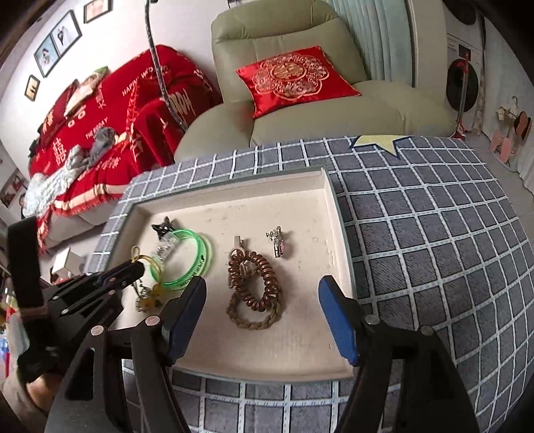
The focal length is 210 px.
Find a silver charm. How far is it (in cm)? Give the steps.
Position in the image: (275, 236)
Opposite edges: (272, 230), (283, 255)
Size in pixels = sqrt((283 - 272)^2 + (255 - 230)^2) = 27 px
True size ≈ 2.8 cm
Distance from the camera = focal length * true size / size in pixels = 210 * 2.8 / 27 = 21.8 cm
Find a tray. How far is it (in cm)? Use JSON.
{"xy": [297, 349], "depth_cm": 14.8}
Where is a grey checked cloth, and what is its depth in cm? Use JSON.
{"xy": [421, 236], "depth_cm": 17.3}
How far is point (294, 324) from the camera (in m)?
0.16
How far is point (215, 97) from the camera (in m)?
1.19
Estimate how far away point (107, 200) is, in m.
0.88
